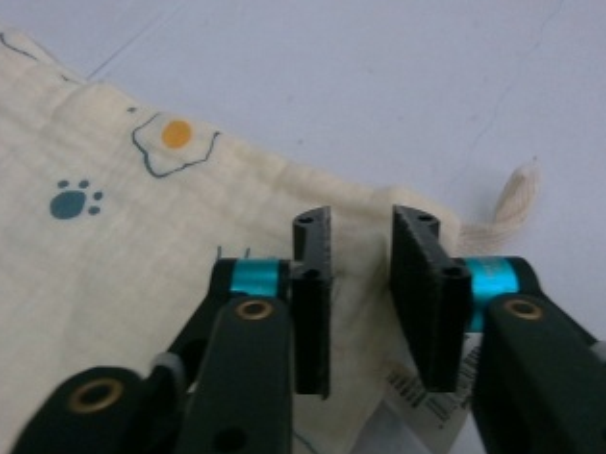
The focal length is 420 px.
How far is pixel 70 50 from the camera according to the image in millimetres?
167

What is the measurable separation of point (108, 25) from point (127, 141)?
0.210 ft

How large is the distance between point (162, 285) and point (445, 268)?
79 millimetres

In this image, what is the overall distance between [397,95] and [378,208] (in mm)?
54

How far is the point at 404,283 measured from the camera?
0.086 m

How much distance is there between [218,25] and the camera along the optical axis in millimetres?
165

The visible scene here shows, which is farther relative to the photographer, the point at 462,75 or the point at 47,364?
the point at 462,75

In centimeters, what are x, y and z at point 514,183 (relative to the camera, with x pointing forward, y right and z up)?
(12.1, 6.2, 1.3)

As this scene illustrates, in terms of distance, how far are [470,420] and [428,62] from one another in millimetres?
116

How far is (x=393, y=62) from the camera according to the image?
0.483ft

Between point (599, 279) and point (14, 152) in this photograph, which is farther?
point (14, 152)

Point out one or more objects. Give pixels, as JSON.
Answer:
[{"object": "printed label", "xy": [422, 397]}]

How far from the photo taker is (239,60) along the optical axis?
155mm

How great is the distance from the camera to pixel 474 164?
125 millimetres

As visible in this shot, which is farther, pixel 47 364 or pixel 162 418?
pixel 47 364

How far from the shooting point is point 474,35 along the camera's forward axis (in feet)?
0.491

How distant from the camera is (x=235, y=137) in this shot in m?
0.138

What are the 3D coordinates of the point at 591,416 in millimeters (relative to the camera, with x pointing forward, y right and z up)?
(46, 33, -22)
